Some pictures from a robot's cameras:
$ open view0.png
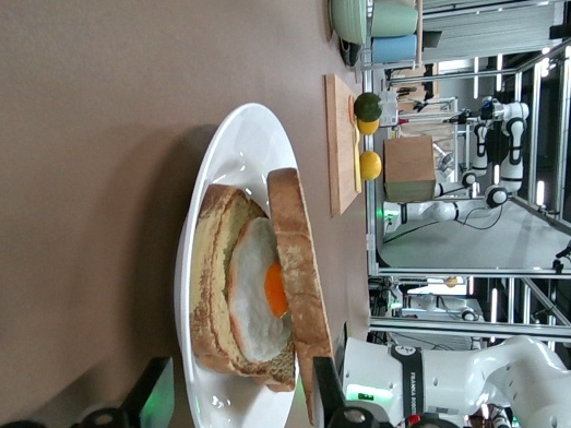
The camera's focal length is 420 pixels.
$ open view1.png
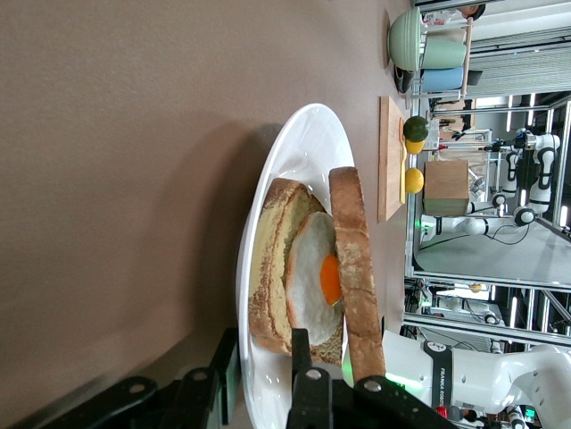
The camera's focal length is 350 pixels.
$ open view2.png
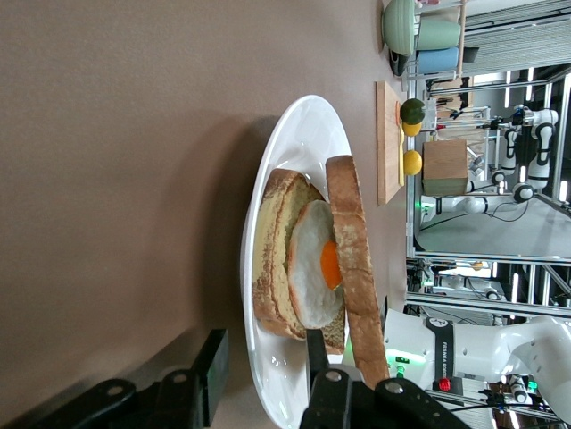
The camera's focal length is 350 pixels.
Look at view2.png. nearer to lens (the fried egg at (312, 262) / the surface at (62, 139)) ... The surface at (62, 139)
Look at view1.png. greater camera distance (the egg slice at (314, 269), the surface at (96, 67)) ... The egg slice at (314, 269)
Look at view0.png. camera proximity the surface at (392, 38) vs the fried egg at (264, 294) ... The fried egg at (264, 294)
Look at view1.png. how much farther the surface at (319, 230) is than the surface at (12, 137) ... 12.9 cm
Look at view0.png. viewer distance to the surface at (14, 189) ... 12.7 cm
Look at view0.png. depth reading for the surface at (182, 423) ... 22.5 cm
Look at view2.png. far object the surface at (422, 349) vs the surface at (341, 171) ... The surface at (422, 349)
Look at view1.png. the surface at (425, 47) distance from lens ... 96.0 cm
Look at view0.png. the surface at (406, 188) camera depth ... 294.1 cm
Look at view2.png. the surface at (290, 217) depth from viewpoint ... 21.4 cm
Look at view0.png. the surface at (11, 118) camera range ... 12.7 cm
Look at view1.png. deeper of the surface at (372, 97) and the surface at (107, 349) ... The surface at (372, 97)
